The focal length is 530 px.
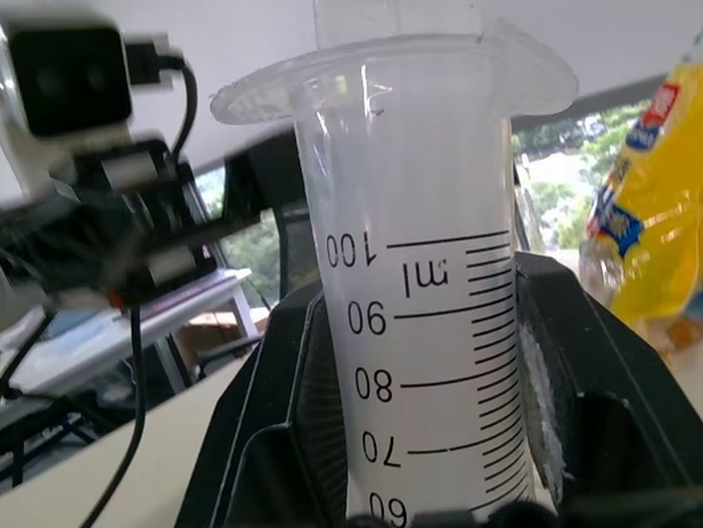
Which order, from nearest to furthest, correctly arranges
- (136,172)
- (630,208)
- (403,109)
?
(403,109) < (136,172) < (630,208)

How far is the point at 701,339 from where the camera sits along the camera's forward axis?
40.3 centimetres

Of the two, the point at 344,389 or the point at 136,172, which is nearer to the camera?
the point at 344,389

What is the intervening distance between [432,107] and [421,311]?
1.17 inches

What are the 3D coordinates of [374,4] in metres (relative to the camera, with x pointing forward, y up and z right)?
(0.076, 0.038, 0.003)

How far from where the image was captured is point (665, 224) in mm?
343

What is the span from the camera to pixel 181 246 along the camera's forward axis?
7.74 inches

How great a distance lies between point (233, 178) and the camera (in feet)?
0.664

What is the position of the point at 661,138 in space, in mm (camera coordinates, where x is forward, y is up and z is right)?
(343, 85, 209)

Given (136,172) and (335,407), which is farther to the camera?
(136,172)

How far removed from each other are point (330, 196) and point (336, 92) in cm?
1.5

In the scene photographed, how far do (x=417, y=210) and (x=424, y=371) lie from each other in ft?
0.079

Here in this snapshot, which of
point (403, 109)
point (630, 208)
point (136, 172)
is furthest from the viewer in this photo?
point (630, 208)

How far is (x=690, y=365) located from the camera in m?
0.380

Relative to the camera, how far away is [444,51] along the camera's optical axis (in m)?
0.074

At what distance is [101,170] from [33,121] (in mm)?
29

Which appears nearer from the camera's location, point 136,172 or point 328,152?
point 328,152

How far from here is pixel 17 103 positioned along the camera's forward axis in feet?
0.592

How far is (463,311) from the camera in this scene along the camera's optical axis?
0.253 ft

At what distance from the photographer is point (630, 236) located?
14.06 inches

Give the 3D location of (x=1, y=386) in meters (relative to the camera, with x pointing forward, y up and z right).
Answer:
(0.293, -0.067, -0.191)

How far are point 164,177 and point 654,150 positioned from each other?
31.9 centimetres

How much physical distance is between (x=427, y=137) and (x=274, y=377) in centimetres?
3.9
